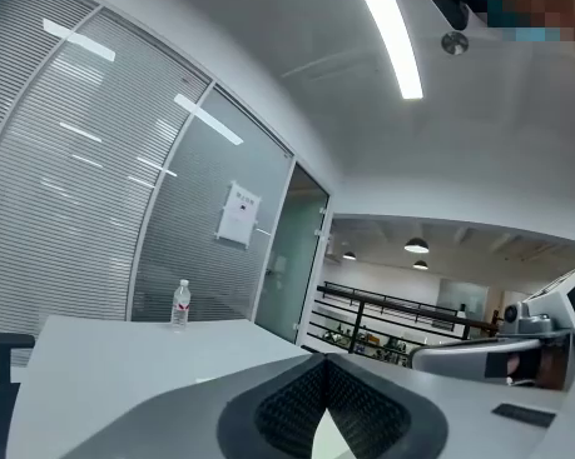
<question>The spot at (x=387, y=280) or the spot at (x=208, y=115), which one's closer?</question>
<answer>The spot at (x=208, y=115).</answer>
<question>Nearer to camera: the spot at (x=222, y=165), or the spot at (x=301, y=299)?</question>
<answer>The spot at (x=222, y=165).</answer>
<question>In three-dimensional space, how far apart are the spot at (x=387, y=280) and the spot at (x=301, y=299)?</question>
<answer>13.2 ft.</answer>
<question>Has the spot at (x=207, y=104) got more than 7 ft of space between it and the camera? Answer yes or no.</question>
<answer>No.</answer>
